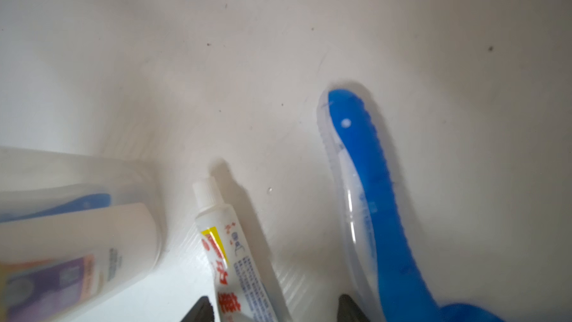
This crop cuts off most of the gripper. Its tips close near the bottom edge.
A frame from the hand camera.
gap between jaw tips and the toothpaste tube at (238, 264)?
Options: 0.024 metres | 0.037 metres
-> 0.024 metres
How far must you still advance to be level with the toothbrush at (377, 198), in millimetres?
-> 15 millimetres.
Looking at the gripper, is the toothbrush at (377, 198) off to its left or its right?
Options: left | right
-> right
